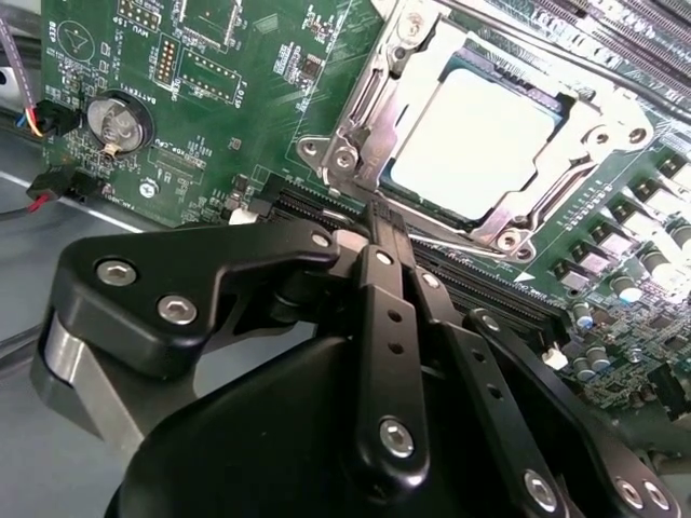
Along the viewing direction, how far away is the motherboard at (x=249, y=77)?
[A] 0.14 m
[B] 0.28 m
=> A
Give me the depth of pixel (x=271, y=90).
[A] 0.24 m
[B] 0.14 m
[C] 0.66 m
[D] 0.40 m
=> B
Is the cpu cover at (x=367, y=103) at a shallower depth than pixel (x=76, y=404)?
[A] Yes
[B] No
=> B
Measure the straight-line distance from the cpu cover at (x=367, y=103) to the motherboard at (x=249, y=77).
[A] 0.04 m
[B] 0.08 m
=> A
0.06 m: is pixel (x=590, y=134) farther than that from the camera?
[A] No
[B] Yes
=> B
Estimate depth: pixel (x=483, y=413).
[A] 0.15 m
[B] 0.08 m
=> B
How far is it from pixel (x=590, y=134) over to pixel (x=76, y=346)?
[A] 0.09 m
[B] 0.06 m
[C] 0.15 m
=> C
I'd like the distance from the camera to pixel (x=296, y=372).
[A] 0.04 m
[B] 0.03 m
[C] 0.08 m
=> C
